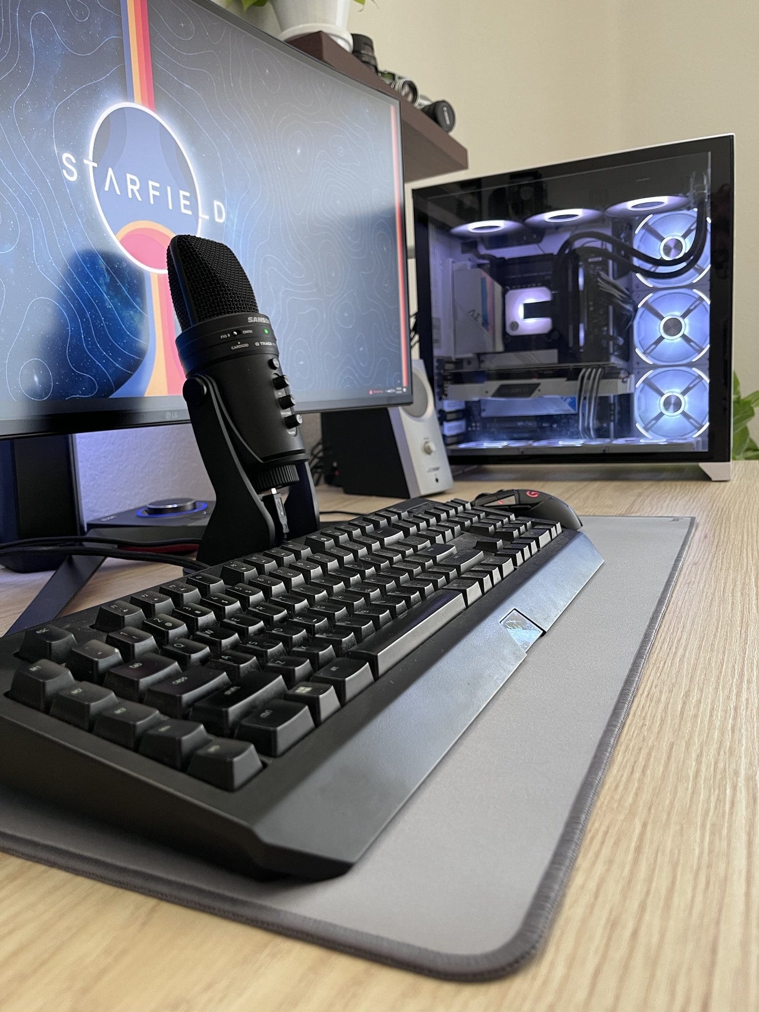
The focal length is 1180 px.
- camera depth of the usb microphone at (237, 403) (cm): 87.5
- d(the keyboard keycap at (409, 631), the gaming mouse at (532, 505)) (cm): 36.8
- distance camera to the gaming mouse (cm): 100.3
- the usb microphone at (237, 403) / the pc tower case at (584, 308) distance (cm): 79.2
